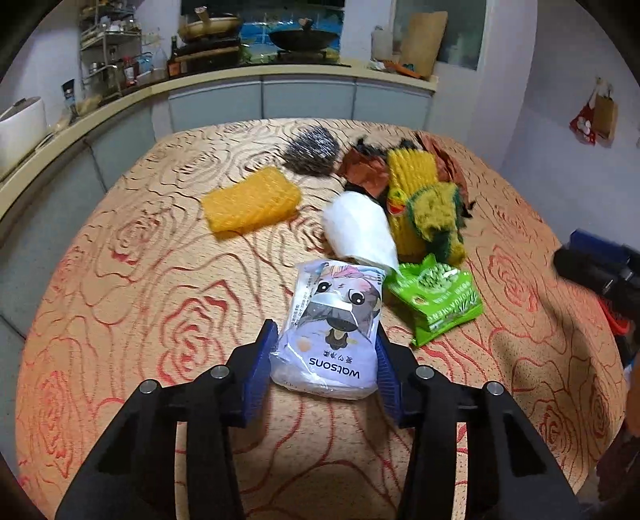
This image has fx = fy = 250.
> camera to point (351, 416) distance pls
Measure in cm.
approximately 10.7 cm
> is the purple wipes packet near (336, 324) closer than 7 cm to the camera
no
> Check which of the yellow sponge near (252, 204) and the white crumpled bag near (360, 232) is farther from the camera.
the yellow sponge
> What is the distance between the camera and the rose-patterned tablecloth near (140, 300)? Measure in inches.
approximately 5.6 in
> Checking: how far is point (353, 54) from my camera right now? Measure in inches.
approximately 41.1 in
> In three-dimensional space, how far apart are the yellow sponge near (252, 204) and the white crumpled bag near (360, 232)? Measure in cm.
approximately 9.3 cm
